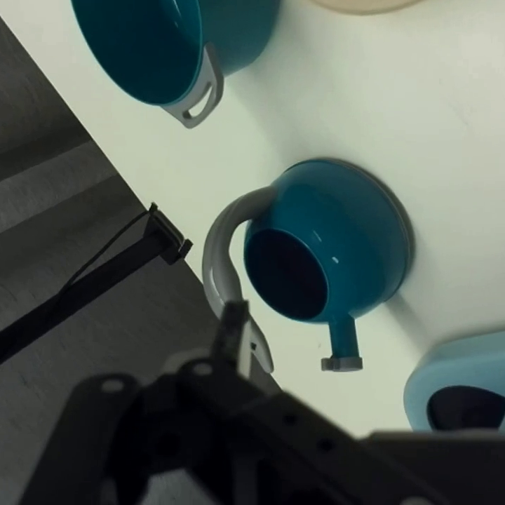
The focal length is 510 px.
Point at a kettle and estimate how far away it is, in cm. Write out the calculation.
Pixel: (351, 232)
Endpoints: (223, 209), (392, 294)
Span in the image = √((392 − 223)² + (294 − 209)²) = 189 px
True span ≈ 13.2 cm
Depth = focal length × true span / span in the image = 510 × 13.2 / 189 = 35.6 cm
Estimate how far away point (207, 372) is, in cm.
11.4
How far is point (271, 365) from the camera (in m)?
0.318
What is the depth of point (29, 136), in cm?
75.6
